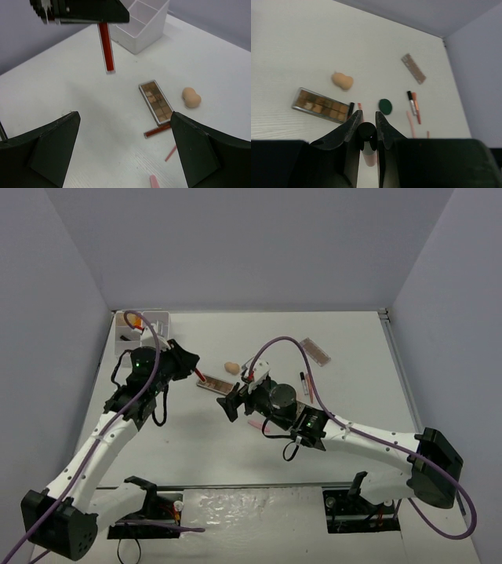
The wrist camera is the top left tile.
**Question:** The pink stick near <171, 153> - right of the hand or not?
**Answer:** Yes

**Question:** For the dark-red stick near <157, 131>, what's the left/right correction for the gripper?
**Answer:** 7.9 centimetres to the right

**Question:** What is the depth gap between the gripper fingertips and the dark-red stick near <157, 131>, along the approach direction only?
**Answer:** 8.9 centimetres

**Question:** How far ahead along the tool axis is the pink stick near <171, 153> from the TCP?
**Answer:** 4.1 centimetres

